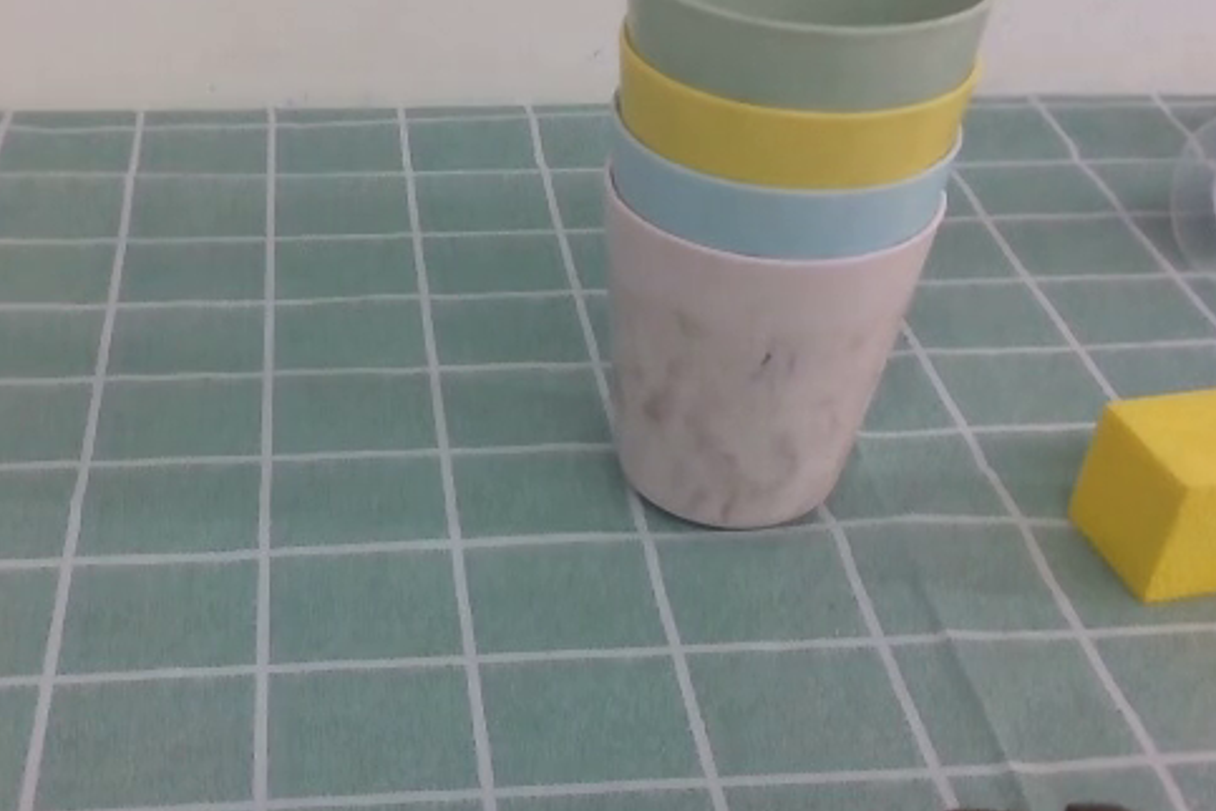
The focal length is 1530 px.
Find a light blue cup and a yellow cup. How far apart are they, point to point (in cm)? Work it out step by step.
Light blue cup: pixel (786, 225), depth ≈ 33.3 cm
Yellow cup: pixel (756, 144), depth ≈ 32.2 cm
Difference across the image ≈ 1.7 cm
Depth difference = 33.3 - 32.2 = 1.1 cm
Straight-line distance = √(difference across the image² + depth difference²) = √(1.7² + 1.1²) = 2.0 cm
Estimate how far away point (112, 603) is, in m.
0.381
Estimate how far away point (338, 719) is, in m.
0.351
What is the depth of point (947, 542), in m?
0.404
